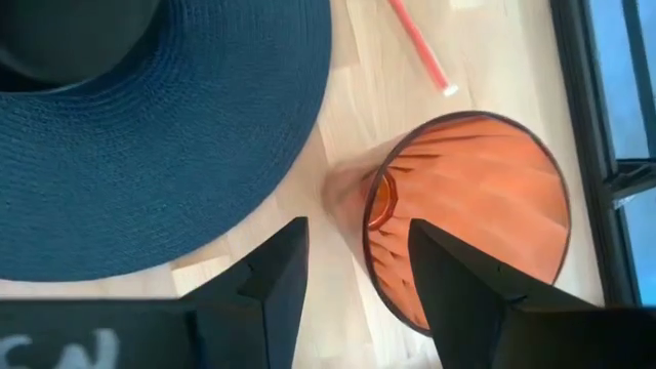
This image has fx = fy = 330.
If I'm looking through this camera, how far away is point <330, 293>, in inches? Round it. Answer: 11 inches
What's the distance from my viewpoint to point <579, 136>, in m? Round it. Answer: 0.32 meters
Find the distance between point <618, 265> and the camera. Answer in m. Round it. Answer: 0.32 meters
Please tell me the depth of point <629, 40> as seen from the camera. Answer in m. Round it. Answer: 0.33 meters
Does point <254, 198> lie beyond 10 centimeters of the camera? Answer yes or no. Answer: yes
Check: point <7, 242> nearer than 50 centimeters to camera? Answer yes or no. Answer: yes
